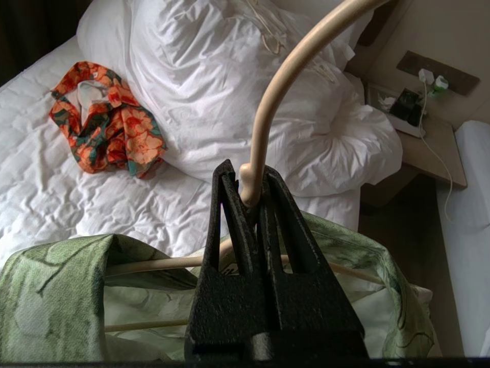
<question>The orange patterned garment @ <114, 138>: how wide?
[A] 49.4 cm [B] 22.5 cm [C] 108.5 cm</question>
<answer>B</answer>
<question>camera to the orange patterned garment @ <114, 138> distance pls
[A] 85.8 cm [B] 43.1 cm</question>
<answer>A</answer>
